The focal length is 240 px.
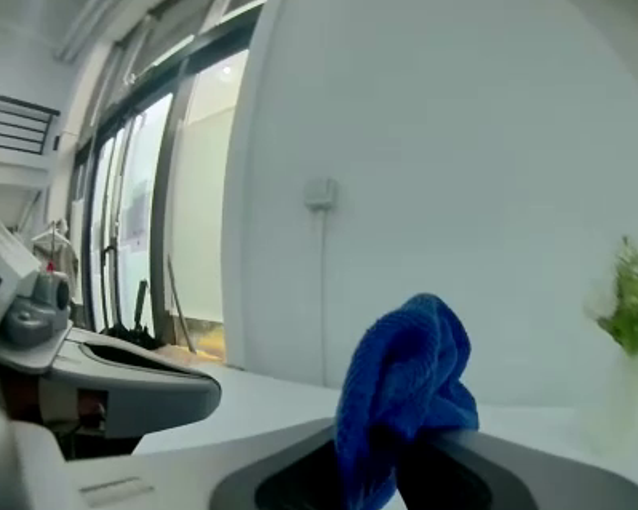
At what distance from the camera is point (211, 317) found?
137.7 cm

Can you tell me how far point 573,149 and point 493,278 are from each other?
1.482 feet

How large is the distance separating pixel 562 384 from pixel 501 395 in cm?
18.3

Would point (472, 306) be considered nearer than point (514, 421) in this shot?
No

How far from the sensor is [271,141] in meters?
0.809

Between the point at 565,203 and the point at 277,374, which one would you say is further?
the point at 277,374

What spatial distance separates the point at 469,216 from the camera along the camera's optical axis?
53.9 centimetres

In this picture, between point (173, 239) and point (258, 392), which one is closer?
point (258, 392)

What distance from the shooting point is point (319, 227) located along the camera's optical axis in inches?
28.09

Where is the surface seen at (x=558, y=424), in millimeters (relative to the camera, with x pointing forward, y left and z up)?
(223, -411, -291)

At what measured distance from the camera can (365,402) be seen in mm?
67

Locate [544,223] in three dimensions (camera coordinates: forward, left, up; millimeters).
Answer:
(451, -556, 107)

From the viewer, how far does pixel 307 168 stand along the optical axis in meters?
0.743

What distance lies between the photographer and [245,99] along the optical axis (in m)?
0.868

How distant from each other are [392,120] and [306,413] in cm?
76.6

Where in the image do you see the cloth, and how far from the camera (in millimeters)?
(405, 376), 69 millimeters

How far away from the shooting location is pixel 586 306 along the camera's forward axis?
0.190 m

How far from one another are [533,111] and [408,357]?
0.819 m
